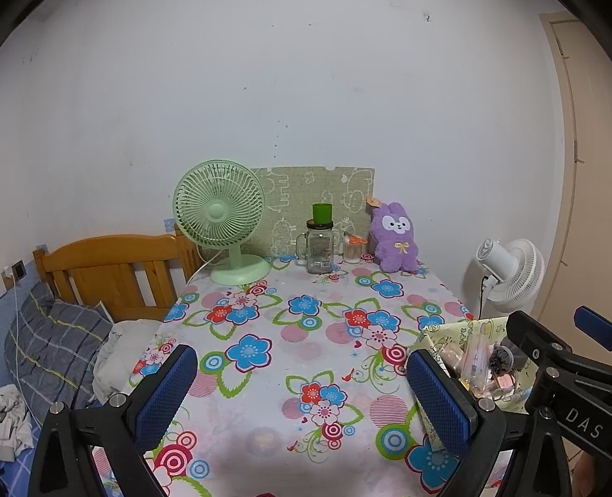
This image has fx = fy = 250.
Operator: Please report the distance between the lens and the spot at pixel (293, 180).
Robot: 0.743 metres
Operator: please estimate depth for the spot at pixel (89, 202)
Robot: 0.681 metres
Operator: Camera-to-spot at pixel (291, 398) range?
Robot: 0.318 metres
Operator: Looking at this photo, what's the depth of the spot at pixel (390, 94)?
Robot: 0.655 metres
